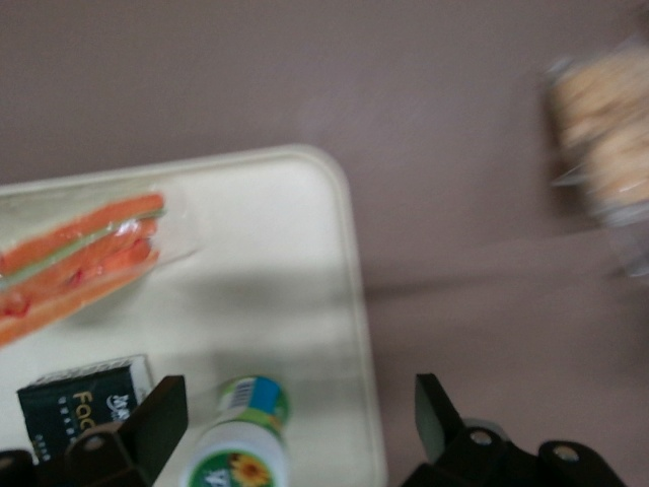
**Question:** Point to a cream tray, then give the depth in m.
**Answer:** (284,264), 0.27 meters

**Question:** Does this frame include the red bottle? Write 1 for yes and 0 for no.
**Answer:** 0

**Question:** From the camera's point of view, is the surface at (360,170) more than 0.5 meters away? Write 1 for yes and 0 for no.
**Answer:** 0

